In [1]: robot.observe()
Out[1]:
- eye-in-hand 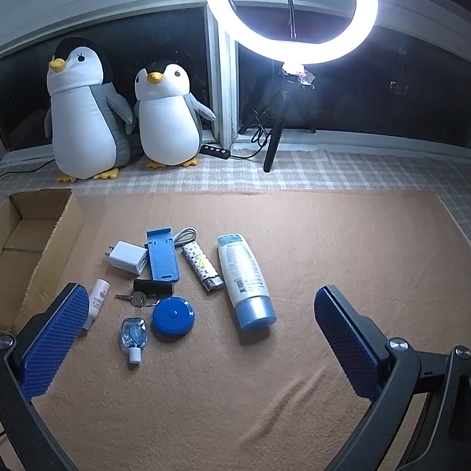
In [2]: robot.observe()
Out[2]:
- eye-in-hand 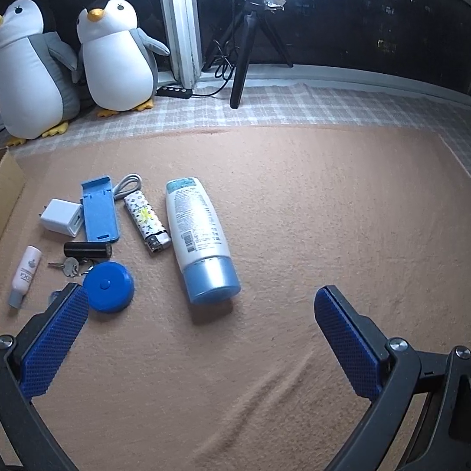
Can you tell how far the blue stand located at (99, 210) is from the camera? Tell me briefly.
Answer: The camera is 27.9 centimeters from the blue stand located at (99, 210).
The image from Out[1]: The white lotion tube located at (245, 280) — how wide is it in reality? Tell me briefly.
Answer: 4.6 centimeters or so.
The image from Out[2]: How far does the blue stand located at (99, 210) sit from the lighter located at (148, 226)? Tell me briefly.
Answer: Straight line: 6.2 centimeters.
